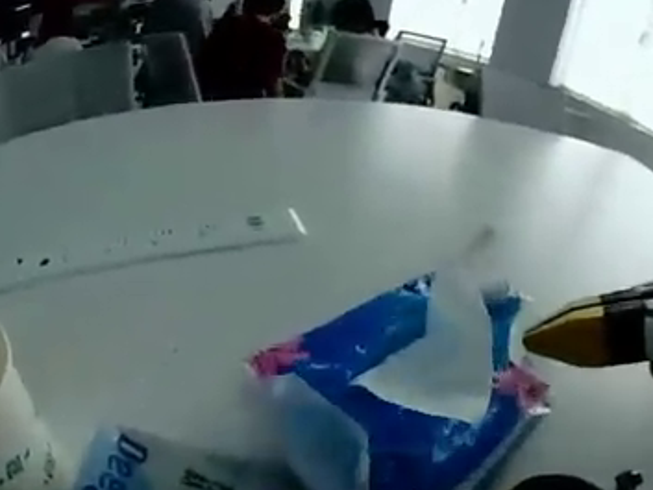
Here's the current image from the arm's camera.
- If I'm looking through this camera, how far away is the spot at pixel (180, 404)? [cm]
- 19.9 centimeters
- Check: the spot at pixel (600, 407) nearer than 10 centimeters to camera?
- No
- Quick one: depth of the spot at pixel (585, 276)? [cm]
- 31.9 centimeters
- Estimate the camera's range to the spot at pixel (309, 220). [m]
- 0.365 meters
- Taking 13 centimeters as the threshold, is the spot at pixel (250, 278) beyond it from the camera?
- Yes
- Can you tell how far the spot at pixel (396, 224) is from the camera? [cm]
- 36.7 centimeters
